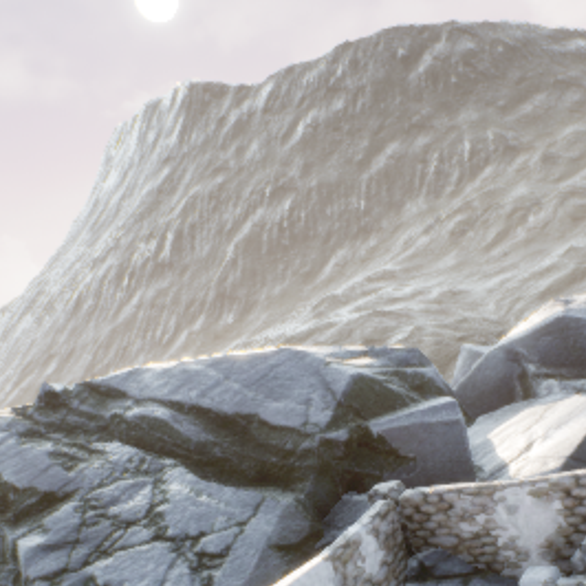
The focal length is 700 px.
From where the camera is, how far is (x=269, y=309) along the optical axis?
80.8 m

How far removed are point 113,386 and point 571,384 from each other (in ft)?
44.4

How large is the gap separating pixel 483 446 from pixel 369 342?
23576 mm

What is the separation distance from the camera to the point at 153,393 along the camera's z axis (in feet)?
65.3

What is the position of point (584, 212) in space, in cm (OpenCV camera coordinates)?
(2426, -622, 5918)

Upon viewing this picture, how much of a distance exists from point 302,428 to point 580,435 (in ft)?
22.6

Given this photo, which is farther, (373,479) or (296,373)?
(296,373)

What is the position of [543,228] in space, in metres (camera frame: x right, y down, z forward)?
(21.22, -5.05, 60.35)

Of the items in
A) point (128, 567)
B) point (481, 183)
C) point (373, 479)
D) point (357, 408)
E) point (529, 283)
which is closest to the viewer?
point (128, 567)

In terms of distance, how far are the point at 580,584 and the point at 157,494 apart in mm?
9711

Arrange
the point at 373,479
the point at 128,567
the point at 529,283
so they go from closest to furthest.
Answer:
the point at 128,567 < the point at 373,479 < the point at 529,283

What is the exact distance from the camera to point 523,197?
221 ft

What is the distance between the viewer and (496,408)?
23.0 m

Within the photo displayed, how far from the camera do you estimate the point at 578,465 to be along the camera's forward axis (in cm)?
1552

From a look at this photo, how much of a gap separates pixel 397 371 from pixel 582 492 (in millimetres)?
8783

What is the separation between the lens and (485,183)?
7848cm

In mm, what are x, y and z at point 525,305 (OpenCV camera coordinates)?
(14593, 965, 43800)

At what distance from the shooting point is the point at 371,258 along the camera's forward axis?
257 feet

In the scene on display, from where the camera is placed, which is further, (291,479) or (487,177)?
(487,177)

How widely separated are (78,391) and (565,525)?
14.3m

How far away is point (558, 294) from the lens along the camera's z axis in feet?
144

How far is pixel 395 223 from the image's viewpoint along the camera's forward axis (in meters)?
82.1
